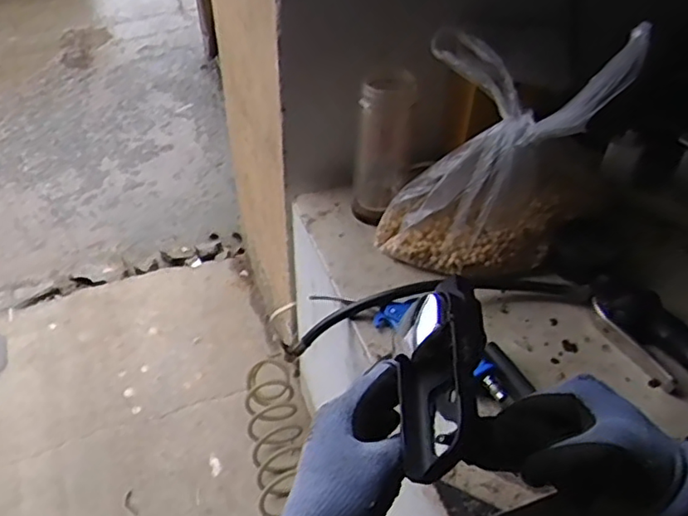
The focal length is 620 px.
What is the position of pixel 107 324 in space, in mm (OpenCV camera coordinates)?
(-450, 127, 1171)

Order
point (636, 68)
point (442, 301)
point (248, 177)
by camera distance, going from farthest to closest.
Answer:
point (248, 177)
point (636, 68)
point (442, 301)

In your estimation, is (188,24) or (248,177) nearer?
(248,177)

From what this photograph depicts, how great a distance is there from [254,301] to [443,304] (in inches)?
32.98

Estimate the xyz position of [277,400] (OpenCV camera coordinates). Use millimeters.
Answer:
(-107, 230, 993)

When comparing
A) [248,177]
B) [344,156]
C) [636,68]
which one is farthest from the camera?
[248,177]

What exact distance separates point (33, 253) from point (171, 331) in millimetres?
420

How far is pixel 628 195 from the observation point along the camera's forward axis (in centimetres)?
71.3

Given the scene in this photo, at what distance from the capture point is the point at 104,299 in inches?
47.98

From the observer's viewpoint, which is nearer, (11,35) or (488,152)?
(488,152)

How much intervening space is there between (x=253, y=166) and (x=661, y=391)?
2.081 feet

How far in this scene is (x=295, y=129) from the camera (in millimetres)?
736

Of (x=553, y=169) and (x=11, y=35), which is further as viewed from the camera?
(x=11, y=35)

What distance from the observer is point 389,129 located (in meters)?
0.657

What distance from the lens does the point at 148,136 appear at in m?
1.630

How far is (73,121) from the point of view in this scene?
167.0cm

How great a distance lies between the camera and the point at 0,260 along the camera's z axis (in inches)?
52.12

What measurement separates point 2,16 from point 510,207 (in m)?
1.960

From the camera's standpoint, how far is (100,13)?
2.225 m

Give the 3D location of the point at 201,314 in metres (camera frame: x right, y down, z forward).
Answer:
(-0.275, 0.110, 1.187)

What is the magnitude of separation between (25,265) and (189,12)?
48.05 inches

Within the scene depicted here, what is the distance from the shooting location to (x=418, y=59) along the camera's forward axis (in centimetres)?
65.7

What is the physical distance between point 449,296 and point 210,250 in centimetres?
98.8
